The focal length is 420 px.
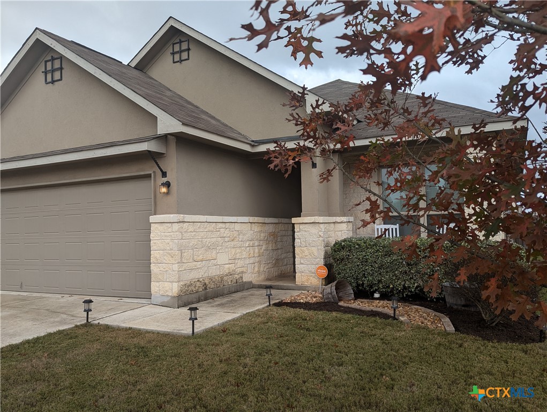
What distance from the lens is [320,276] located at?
876 centimetres

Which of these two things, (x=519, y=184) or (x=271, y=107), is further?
(x=271, y=107)

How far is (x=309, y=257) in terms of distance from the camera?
374 inches

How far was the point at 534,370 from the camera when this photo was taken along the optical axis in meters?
4.73

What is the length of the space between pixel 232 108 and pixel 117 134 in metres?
3.09

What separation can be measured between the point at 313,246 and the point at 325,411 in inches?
226

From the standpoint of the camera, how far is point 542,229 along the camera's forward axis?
192cm

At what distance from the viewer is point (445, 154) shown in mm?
2270

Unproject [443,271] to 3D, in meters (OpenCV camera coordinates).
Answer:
(2.92, 1.12, 7.23)

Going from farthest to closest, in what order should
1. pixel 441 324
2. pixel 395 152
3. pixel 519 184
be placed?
pixel 441 324
pixel 395 152
pixel 519 184

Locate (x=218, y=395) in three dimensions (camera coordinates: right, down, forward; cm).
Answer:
(-54, 188, 420)

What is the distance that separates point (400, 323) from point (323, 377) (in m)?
2.42

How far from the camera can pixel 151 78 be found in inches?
467

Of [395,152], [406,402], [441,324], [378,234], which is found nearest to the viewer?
[395,152]

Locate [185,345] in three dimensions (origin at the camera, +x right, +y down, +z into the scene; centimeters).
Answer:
(-119, 188, 569)

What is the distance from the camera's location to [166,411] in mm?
3879

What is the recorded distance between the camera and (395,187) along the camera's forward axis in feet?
9.58

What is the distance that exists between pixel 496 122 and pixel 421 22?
8.21 m

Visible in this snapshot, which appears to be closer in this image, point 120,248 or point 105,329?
point 105,329

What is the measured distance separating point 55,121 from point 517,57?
32.5ft

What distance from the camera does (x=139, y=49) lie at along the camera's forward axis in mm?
11836

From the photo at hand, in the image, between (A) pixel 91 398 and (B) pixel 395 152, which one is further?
(A) pixel 91 398

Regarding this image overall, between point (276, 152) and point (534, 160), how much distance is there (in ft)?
8.33
